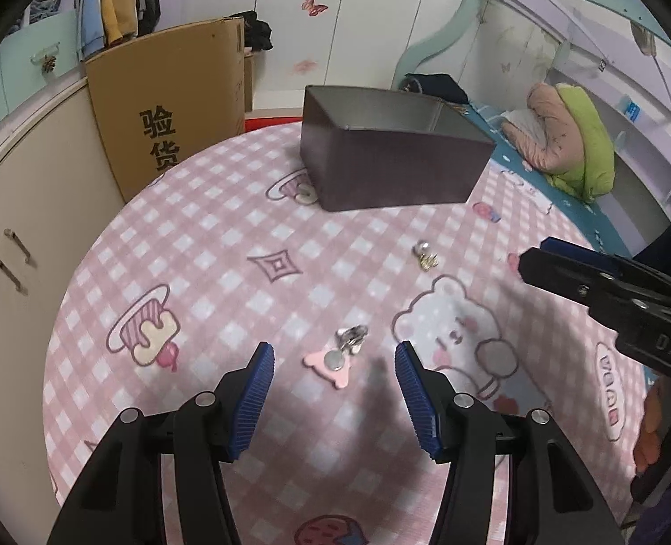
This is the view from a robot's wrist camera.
Operator: What depth does the camera see the spot at 391,55 at?
A. 169.3 cm
B. 112.3 cm
C. 255.4 cm
Robot: B. 112.3 cm
Operator: How far is the spot at 448,113 from me, looking through this camera?
A. 22.5 cm
B. 13.1 cm
Robot: A. 22.5 cm
Operator: Which is farther away in this picture, the spot at 207,289 or the spot at 406,235?
A. the spot at 207,289
B. the spot at 406,235
Robot: B. the spot at 406,235
Operator: what depth is the spot at 219,248 at
A. 34.8 cm
B. 16.7 cm
Robot: B. 16.7 cm
